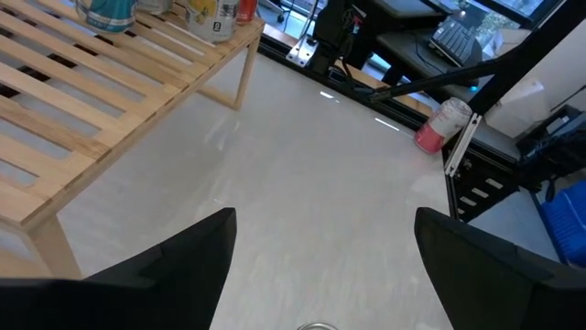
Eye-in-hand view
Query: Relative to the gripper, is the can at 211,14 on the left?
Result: Yes.
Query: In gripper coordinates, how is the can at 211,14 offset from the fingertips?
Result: Left by 10.4 centimeters, up by 10.4 centimeters, forward by 26.5 centimeters.
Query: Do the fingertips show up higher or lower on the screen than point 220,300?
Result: Higher.
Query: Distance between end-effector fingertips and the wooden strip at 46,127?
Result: Approx. 21.2 centimeters.
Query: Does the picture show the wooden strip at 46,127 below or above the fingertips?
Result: Above.
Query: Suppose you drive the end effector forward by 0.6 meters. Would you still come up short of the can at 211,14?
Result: No.
